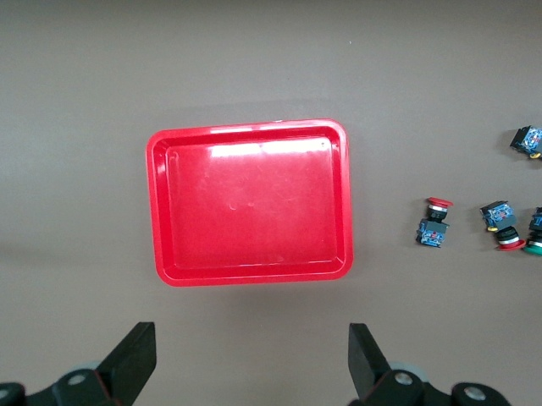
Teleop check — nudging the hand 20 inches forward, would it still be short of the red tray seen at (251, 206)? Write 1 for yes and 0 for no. 0
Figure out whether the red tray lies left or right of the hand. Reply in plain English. Left, judging by the image.
